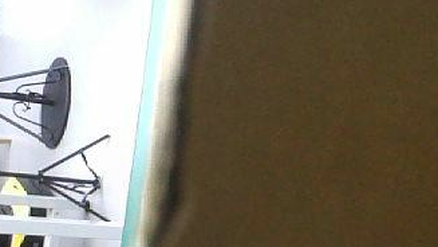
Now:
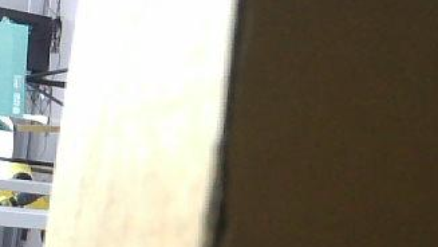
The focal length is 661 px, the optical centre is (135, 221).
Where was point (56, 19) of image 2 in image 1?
out of view
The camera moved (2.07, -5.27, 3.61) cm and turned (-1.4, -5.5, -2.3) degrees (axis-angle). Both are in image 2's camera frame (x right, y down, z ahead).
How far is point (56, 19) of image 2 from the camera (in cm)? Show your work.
Same point in image 1: out of view, so can't triangulate
Depth by eye ≈ 493.3 cm
